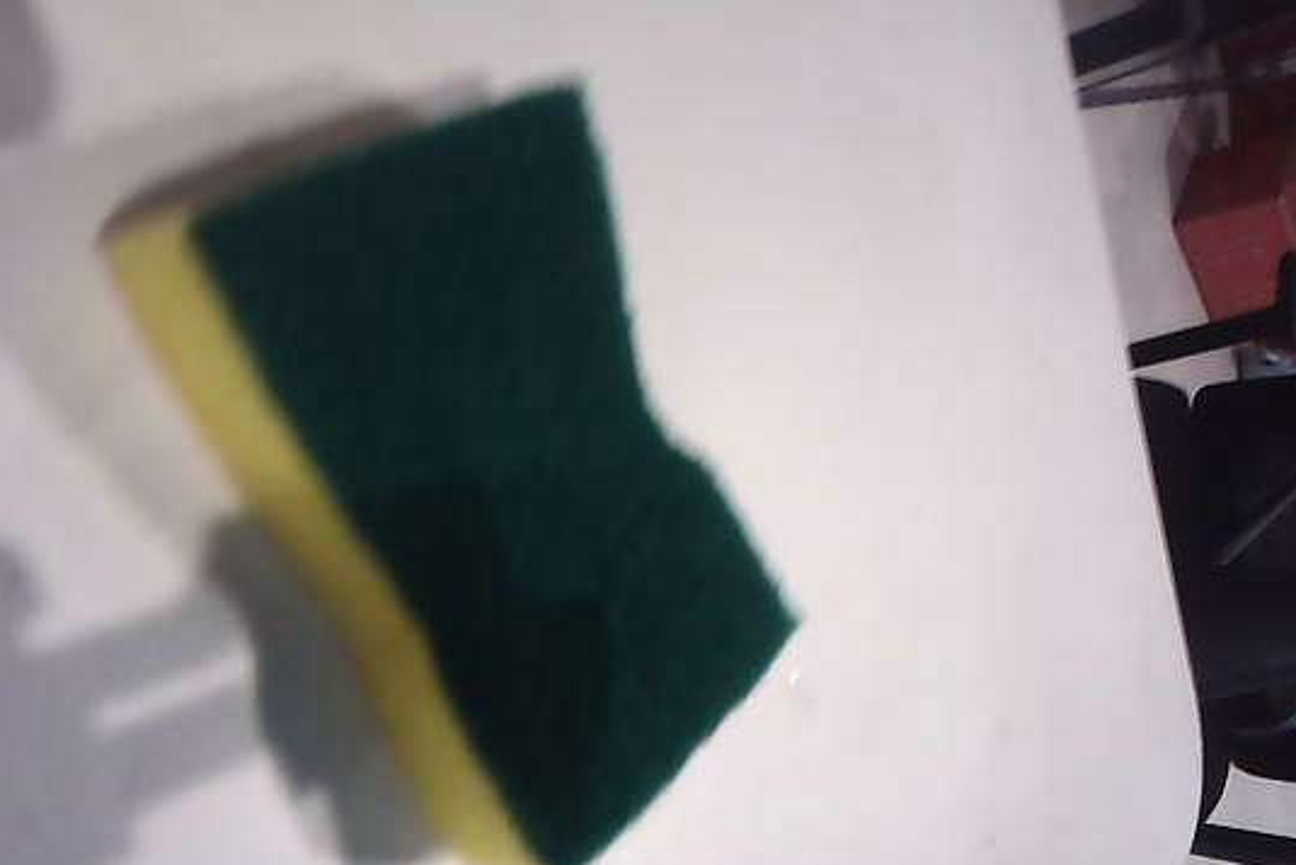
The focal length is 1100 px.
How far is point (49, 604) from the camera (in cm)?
14.0
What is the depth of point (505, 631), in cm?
16.0
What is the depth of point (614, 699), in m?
0.171
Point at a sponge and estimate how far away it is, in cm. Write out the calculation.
Pixel: (391, 335)
Edge pixels: (335, 157), (612, 839)
Apparent size = sqrt((612 - 335)^2 + (839 - 157)^2) = 736 px
Real size ≈ 10.3 cm
Depth = focal length * real size / apparent size = 1100 * 10.3 / 736 = 15.4 cm
